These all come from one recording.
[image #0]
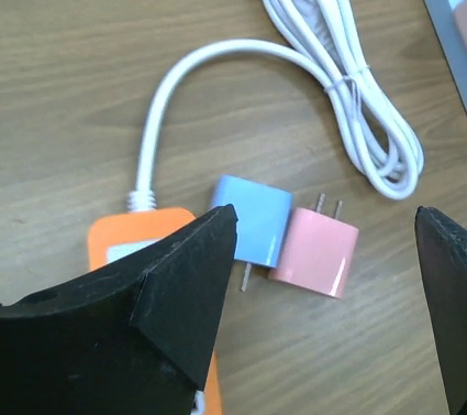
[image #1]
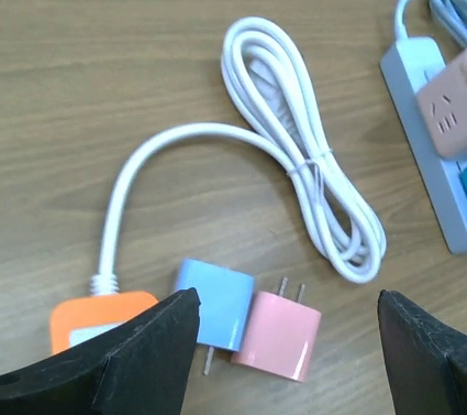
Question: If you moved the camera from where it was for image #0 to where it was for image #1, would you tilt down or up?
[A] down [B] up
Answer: B

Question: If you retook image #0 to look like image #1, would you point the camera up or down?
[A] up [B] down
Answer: A

